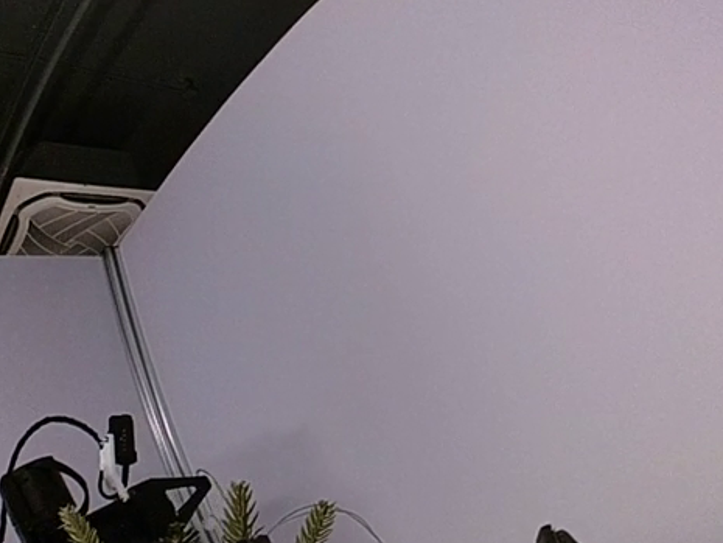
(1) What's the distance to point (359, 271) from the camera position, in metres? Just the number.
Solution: 0.612
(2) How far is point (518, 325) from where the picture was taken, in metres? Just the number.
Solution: 0.499
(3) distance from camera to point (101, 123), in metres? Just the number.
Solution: 2.971
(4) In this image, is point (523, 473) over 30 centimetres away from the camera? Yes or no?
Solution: Yes.
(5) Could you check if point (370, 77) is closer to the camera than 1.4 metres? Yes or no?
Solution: Yes.
